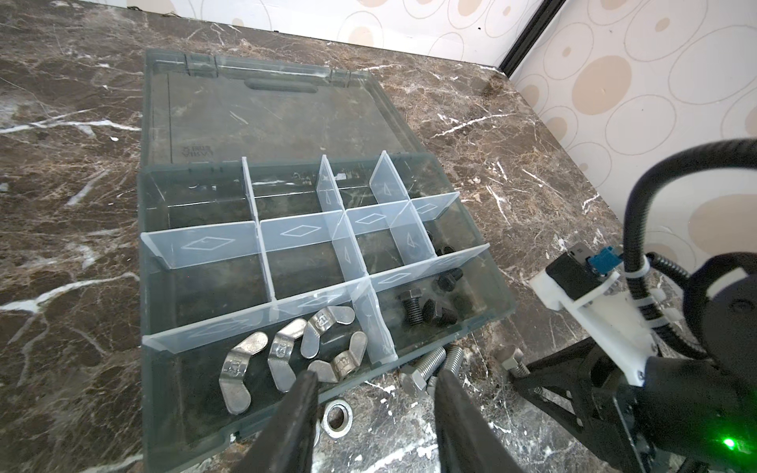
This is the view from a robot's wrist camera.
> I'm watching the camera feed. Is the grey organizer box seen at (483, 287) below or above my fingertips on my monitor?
Above.
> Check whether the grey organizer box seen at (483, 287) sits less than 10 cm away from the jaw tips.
no
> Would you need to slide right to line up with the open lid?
no
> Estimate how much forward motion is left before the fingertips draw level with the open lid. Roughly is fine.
32 cm forward.
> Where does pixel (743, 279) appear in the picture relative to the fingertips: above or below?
Above.
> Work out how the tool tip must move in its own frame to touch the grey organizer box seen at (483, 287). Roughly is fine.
12 cm right, 9 cm down and 18 cm forward.
